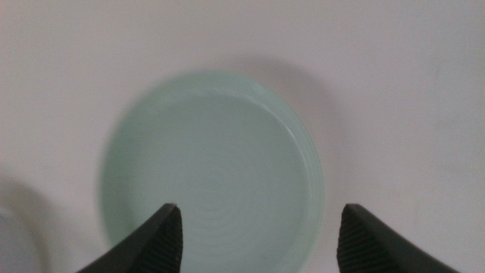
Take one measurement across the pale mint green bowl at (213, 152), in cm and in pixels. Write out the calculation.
Actual span: about 18.2 cm
Edges: (102, 172), (321, 172)
Span in pixels = 321 - 102 = 219 px
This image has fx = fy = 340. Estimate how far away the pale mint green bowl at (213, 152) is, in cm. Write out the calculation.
Distance from the camera = focal length * actual span / span in pixels = 340 * 18.2 / 219 = 28.3 cm
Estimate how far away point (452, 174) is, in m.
0.230
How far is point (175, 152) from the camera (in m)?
0.288
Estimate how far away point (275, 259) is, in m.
0.250
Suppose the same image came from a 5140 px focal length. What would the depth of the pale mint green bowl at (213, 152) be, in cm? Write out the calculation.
Distance from the camera = focal length * actual span / span in pixels = 5140 * 18.2 / 219 = 427.2 cm
